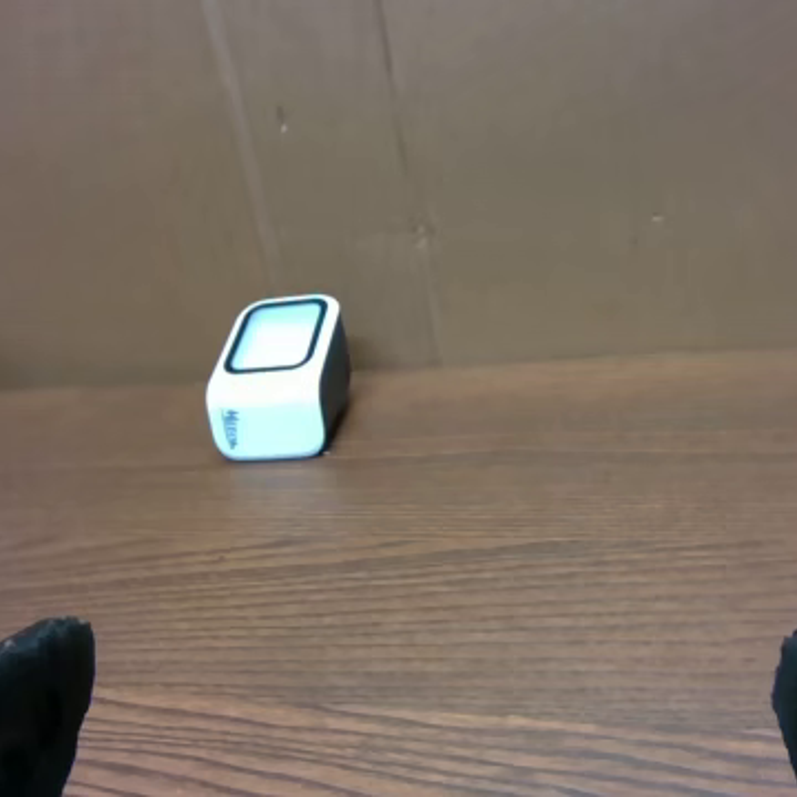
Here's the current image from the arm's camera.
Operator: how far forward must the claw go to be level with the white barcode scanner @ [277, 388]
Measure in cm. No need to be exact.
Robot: 40 cm ahead.
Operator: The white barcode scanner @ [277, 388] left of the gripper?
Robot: yep
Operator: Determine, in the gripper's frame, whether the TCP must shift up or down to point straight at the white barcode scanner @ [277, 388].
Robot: Move the gripper down.
